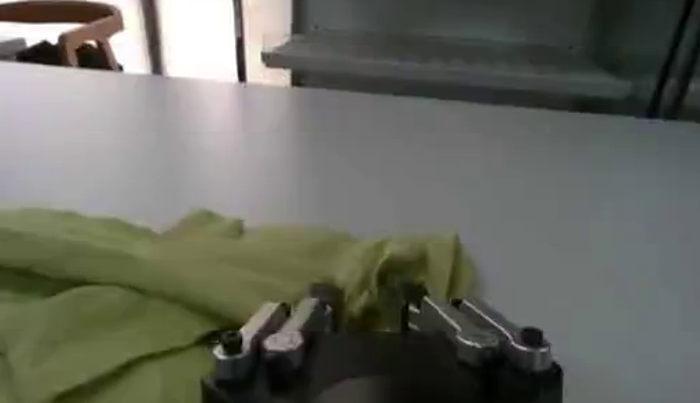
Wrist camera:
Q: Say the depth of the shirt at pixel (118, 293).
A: 245 mm
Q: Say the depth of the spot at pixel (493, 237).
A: 320 mm
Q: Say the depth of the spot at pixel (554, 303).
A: 258 mm
